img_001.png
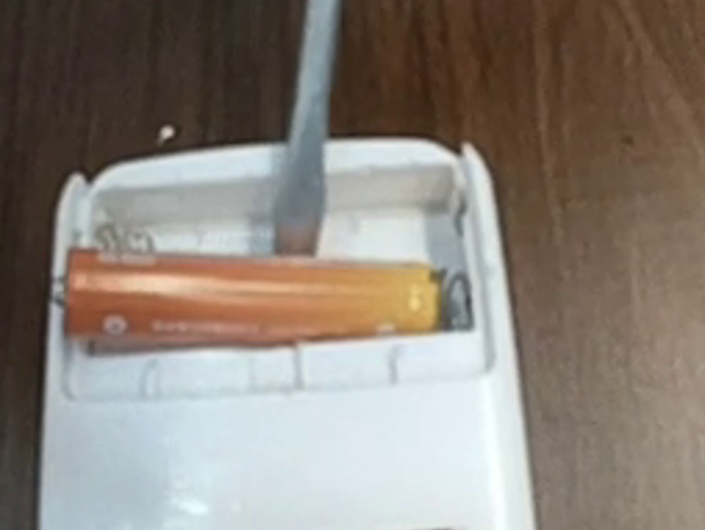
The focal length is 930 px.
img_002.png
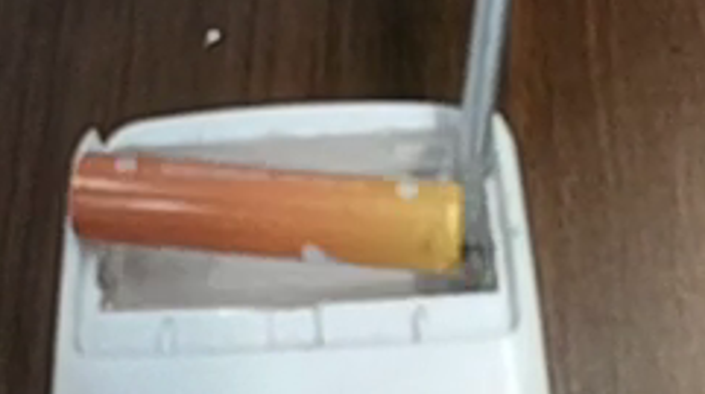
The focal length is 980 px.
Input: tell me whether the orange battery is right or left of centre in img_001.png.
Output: Left.
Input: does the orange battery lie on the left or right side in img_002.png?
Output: Left.
